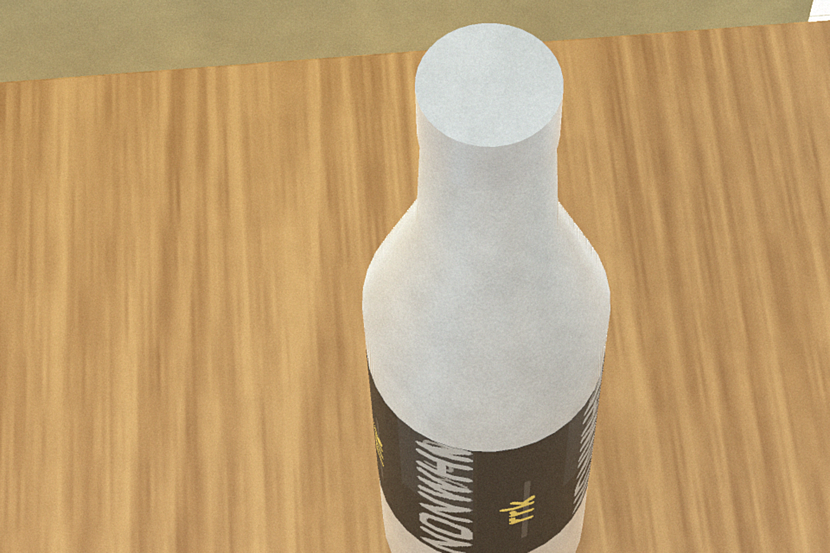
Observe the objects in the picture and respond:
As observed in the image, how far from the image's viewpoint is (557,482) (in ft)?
1.76

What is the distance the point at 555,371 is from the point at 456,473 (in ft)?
0.17

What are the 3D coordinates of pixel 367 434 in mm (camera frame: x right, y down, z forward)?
(-15, 48, 632)

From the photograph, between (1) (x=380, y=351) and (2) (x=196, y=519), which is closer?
(1) (x=380, y=351)

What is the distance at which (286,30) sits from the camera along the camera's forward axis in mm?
800

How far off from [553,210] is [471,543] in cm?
14.0

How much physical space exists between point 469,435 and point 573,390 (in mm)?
27

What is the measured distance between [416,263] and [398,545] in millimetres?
154

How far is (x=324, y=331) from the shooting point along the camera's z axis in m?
0.65

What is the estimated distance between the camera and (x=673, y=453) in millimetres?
626

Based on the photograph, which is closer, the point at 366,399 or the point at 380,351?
the point at 380,351

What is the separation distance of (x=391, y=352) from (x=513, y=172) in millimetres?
81

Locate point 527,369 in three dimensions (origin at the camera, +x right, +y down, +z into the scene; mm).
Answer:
(26, 21, 476)

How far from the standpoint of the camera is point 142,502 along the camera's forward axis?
2.044 feet

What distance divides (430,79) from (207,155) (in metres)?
0.28

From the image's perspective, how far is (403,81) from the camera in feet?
2.28

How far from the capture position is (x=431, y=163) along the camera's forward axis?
425 mm

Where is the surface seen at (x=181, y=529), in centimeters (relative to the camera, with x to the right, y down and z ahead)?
(-7.0, 7.6, 61.8)

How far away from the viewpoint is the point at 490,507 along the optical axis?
0.54 m

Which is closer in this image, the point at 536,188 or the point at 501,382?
the point at 536,188

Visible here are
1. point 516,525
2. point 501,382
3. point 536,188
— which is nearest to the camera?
point 536,188

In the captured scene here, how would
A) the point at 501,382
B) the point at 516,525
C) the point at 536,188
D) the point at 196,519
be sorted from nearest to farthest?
the point at 536,188 < the point at 501,382 < the point at 516,525 < the point at 196,519

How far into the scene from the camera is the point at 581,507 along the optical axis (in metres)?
0.58
